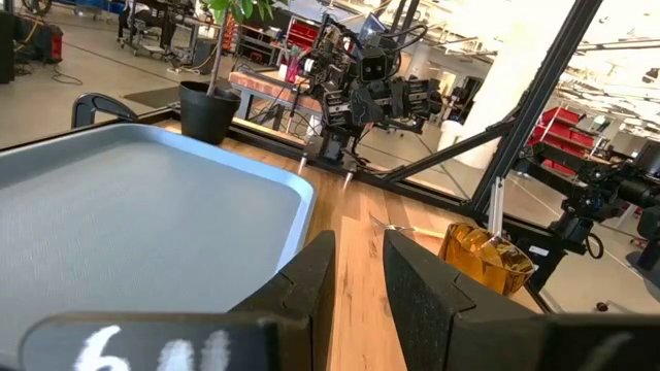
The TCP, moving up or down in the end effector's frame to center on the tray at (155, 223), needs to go 0.11 meters down.
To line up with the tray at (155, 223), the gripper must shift left.
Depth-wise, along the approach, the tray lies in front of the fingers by 0.25 meters.
